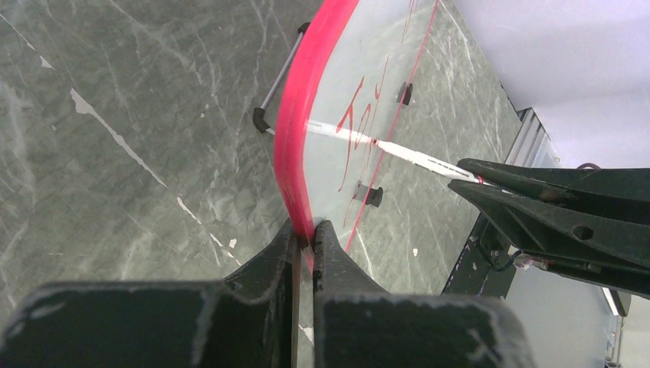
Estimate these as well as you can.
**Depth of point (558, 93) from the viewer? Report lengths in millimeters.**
654 millimeters

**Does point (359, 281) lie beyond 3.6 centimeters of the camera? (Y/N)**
Y

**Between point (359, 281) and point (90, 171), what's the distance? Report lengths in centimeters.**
24.9 centimeters

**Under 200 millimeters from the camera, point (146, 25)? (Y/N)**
N

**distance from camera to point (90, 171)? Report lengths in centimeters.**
24.4 centimeters

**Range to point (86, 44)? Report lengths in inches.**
10.1 inches

